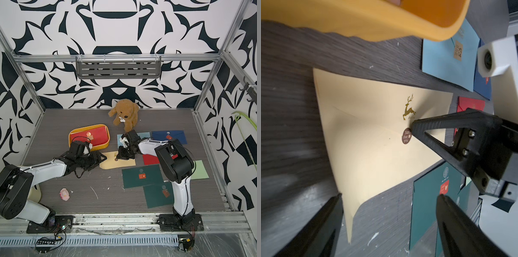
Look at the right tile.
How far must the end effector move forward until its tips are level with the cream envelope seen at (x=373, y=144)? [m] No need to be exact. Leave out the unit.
0.05
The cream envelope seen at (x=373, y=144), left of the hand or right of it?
left
